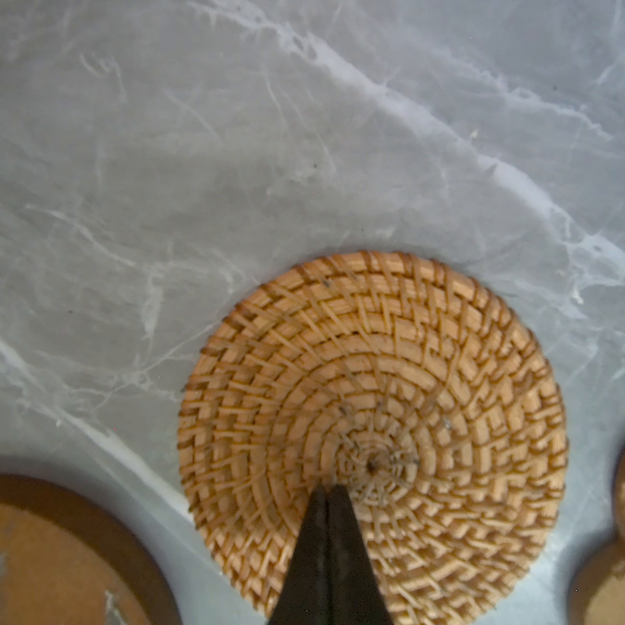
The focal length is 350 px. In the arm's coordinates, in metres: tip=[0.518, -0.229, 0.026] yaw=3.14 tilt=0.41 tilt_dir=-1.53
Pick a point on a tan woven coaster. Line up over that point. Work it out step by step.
Tan woven coaster: at (373, 379)
Going straight down, the gripper lands at: (327, 492)
Error right in the image ≈ 0.013 m
Error up in the image ≈ 0.032 m
Image right, in the arm's axes = (cos(yaw), sin(yaw)) = (cos(3.14), sin(3.14)) = (-1.000, 0.002)
Image up, in the arm's axes = (-sin(yaw), cos(yaw)) = (-0.002, -1.000)
Move = error right · image right + error up · image up = 0.013 · (-1.000, 0.002) + 0.032 · (-0.002, -1.000) = (-0.013, -0.032) m
Goal = tip + move = (0.518, -0.229) + (-0.013, -0.032) = (0.505, -0.261) m
Distance to move = √((-0.013)² + (-0.032)²) = 0.035 m
Lined up before moving (within 0.02 m)? 0.035 ≥ 0.02, so no
